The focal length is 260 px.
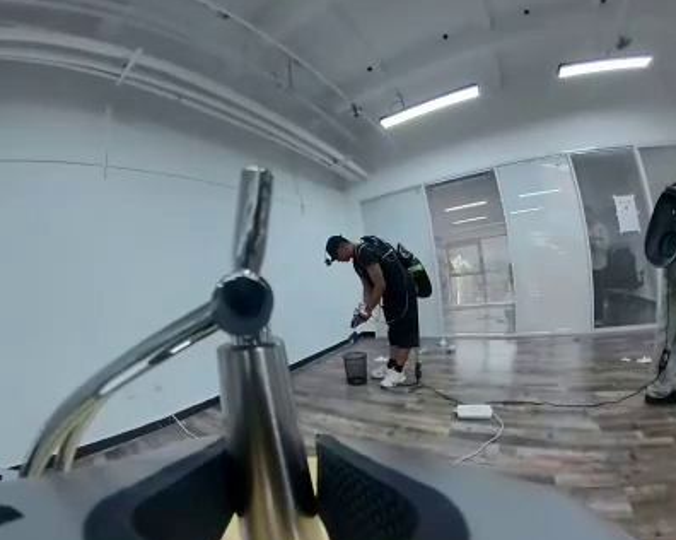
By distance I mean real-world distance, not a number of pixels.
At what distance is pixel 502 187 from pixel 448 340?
2.35m

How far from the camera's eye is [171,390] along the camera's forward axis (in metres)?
1.66

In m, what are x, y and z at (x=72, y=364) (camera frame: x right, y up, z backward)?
(-1.749, -0.592, -1.065)

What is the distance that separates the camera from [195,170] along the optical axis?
2242 mm

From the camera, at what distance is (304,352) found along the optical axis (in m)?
3.17

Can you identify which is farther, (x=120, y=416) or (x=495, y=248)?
(x=495, y=248)

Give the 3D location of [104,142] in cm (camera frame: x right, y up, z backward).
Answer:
(-181.1, 115.1, -150.0)

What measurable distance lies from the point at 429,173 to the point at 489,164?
2.972 ft

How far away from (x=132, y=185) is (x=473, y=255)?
4.28 m

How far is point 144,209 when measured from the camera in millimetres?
1746

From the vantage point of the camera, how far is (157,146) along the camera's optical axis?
1924 mm

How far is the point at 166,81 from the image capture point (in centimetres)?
160.8

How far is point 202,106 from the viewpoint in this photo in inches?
80.19

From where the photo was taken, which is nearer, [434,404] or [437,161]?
[434,404]

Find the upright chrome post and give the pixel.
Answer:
[262,443]

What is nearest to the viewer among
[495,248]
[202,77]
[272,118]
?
[202,77]

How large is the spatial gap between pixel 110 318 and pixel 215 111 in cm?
212.1

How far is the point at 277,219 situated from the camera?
3153 millimetres
